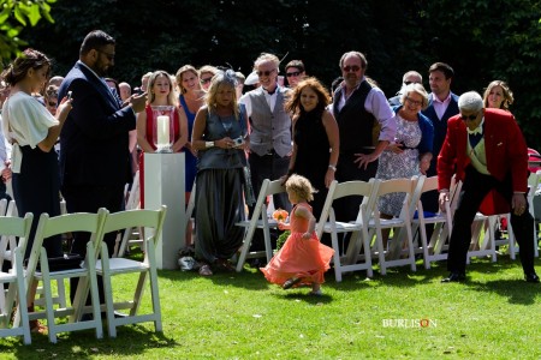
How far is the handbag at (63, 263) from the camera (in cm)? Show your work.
Opposite edges: (48, 264), (83, 259)
Real size ≈ 25.6 cm
Size in the image = sqrt((83 - 48)^2 + (264 - 259)^2) = 35 px
Focal length ≈ 1100 px
Depth = focal length * real size / size in the image = 1100 * 25.6 / 35 = 804.6 cm
